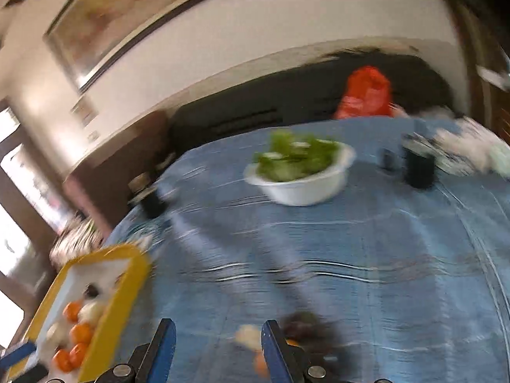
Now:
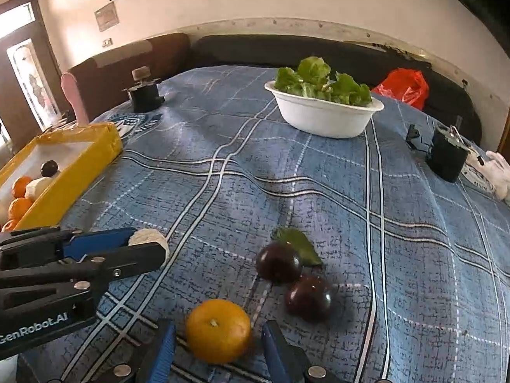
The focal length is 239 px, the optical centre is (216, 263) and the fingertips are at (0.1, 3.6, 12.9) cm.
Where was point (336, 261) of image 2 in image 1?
[339, 327]
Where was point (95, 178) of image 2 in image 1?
[136, 298]
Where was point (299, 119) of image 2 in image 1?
[288, 199]
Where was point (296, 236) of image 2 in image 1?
[305, 316]
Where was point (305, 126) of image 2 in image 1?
[294, 202]
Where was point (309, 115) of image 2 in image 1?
[295, 194]
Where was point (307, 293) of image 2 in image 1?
[319, 361]
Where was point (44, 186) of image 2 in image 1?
[98, 312]
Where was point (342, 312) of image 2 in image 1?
[348, 366]
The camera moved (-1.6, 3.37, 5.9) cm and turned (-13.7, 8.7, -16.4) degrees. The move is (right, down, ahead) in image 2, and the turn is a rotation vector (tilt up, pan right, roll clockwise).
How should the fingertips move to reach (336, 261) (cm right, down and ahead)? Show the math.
Same point in image 1: (339, 327)
Lens distortion: significant, but it mostly cancels in the depth
With the camera's turn undone = (339, 327) rotated by (13.7, -8.7, 16.4) degrees = (279, 291)
Parallax in x = 279 − 336 = -57 px
Pixels from centre = 279 − 216 = 63 px
Depth = (focal length × move right − pixels from centre × move ahead) ÷ parallax = (239 × (-1.6) − 63 × 5.9) ÷ (-57) = (-382.4 − 371.7) ÷ (-57) = -754.1 ÷ (-57) = 13.2 cm
Right of the camera ≈ 7.2 cm
Down from the camera ≈ -0.1 cm
Offset = (right, down, depth) − fingertips = (7.2, -0.1, 13.2) − (0.1, 3.6, 12.9) = (7.1, -3.7, 0.3) cm
Between the fingers? no
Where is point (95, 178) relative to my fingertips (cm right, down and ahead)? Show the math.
Same point in image 1: (136, 298)
Lens distortion: too large to triangulate
Depth by eye ≈ 25.2 cm
Right of the camera ≈ -14.9 cm
Down from the camera ≈ -10.4 cm
Offset = (right, down, depth) − fingertips = (-14.9, -10.4, 25.2) − (0.1, 3.6, 12.9) = (-15.0, -14.0, 12.3) cm
Between the fingers? no
